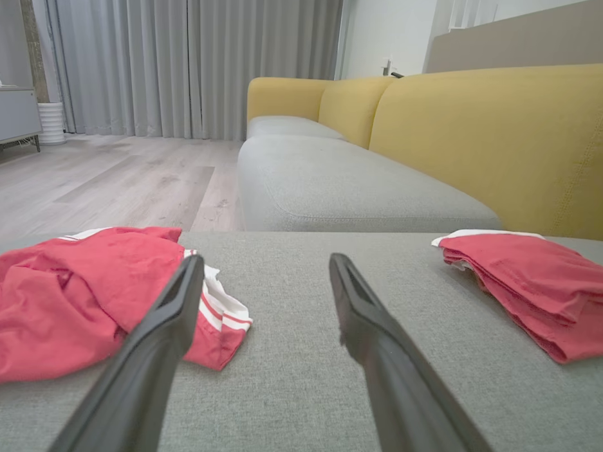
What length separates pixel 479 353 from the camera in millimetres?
257

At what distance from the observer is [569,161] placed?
0.70 m

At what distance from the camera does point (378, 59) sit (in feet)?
7.89

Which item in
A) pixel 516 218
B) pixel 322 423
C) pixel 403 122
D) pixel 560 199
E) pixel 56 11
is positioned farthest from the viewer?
pixel 56 11

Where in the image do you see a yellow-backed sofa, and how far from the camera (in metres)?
[495, 135], 0.882 metres

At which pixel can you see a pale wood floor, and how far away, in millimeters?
(78, 186), 1674 millimeters

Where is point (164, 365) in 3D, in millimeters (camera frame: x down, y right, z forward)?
(32, -31, 66)

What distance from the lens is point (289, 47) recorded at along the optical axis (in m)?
3.37

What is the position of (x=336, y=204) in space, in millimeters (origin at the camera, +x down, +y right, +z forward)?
(-45, 72, 686)

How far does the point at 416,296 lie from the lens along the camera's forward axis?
0.32m

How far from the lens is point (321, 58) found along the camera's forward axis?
3.47 metres

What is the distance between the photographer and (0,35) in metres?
2.23

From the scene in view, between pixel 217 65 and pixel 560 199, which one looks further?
pixel 217 65

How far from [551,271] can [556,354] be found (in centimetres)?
7.6

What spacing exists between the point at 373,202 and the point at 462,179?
0.43 meters

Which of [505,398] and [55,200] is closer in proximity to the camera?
[505,398]

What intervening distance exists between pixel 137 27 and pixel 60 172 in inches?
79.74

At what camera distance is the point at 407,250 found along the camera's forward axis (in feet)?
1.40

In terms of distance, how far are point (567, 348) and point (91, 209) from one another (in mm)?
1658
